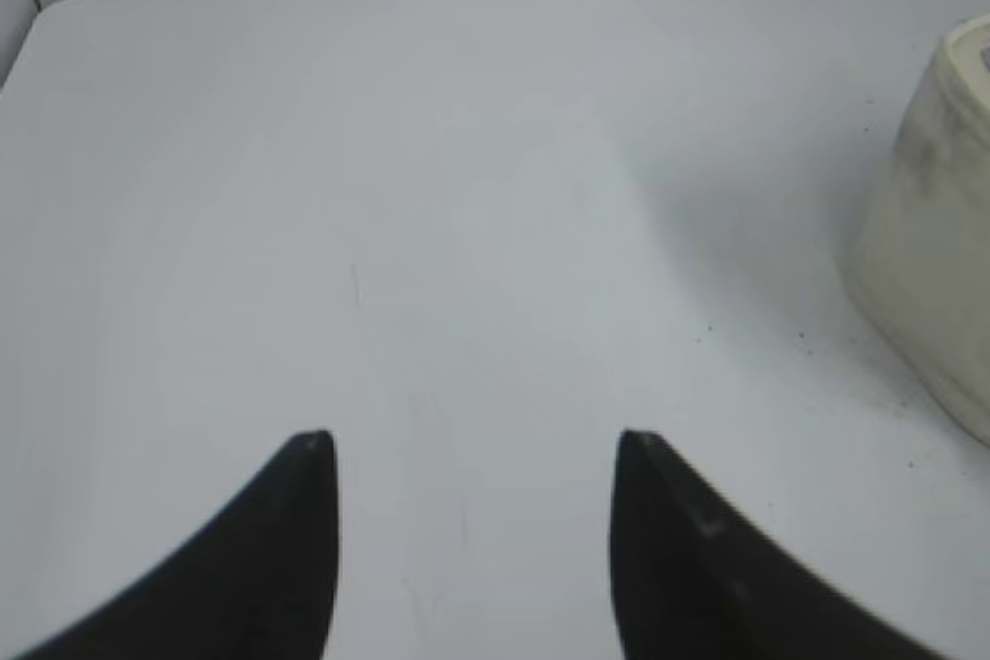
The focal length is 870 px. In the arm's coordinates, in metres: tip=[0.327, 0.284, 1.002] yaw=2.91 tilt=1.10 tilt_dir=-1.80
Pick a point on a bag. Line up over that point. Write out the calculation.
Bag: pixel (948, 256)
Going straight down, the gripper lands: below the picture
Offset right in the picture: about 0.209 m
Offset up in the picture: about 0.202 m
Picture right, in the arm's axes = (cos(yaw), sin(yaw)) = (cos(2.91), sin(2.91)) = (-0.973, 0.230)
Picture up, in the arm's axes = (-sin(yaw), cos(yaw)) = (-0.230, -0.973)
Move = offset right * picture right + offset up * picture up = 0.209 * (-0.973, 0.230) + 0.202 * (-0.230, -0.973) = (-0.250, -0.148) m
Goal = tip + move = (0.327, 0.284) + (-0.250, -0.148) = (0.077, 0.136) m
Distance to move = sqrt((-0.250)^2 + (-0.148)^2) = 0.291 m
Already lined up (within 0.02 m)? 0.291 >= 0.02, so no
